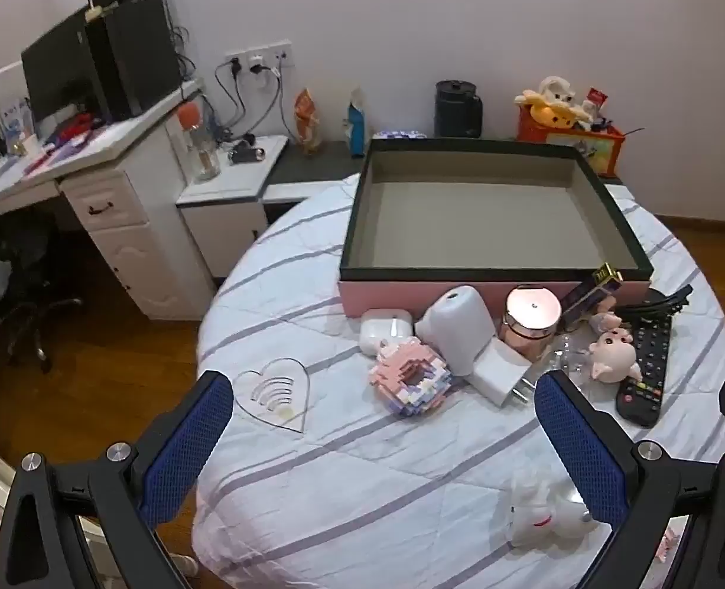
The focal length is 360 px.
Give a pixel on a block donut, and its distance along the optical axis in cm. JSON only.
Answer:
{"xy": [413, 379], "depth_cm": 26.1}

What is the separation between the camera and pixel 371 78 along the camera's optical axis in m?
1.064

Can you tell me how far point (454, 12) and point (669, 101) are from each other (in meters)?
0.954

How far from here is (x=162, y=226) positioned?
3.217 feet

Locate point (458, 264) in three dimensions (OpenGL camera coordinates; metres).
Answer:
(0.095, 0.029, -0.352)

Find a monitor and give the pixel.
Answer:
(70, 68)

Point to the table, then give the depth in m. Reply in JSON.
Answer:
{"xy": [389, 499], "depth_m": 0.218}

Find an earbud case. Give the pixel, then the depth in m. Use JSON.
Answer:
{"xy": [383, 330], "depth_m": 0.294}

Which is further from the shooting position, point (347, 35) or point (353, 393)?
point (347, 35)

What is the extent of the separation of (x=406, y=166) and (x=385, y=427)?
0.330 m

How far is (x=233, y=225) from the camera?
1.097 meters

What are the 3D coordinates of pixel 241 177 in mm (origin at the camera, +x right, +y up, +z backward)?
(-384, 363, -1064)

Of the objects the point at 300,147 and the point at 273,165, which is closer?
the point at 273,165

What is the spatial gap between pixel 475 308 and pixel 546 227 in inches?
7.53

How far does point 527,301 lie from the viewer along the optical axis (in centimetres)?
26.0

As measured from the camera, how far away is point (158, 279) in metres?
1.099

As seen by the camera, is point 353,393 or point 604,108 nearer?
point 353,393

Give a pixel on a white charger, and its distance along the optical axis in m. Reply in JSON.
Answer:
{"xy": [501, 371], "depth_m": 0.256}

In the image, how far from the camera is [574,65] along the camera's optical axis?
91.7 centimetres

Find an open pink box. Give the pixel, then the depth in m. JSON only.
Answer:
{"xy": [484, 286], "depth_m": 0.282}

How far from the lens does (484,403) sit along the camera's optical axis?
25.8 cm

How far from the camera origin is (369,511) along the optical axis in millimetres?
213

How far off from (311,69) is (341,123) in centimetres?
23.0
